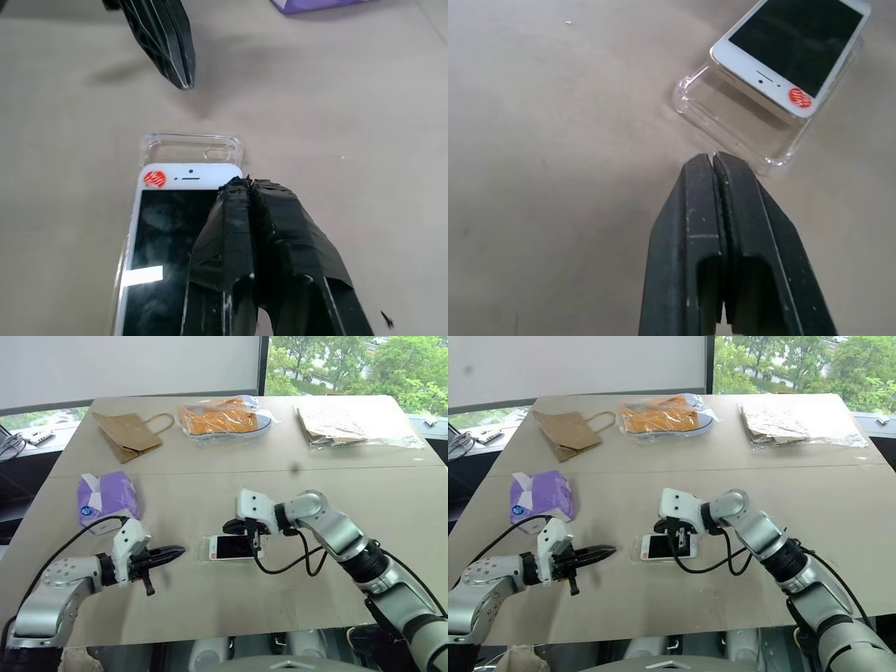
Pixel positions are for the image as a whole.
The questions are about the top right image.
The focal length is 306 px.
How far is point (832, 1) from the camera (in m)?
0.175
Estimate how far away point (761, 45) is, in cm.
14.3
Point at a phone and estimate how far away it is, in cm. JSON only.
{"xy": [790, 39], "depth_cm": 15.1}
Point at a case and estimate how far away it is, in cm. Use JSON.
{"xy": [735, 120], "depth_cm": 13.5}
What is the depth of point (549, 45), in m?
0.132
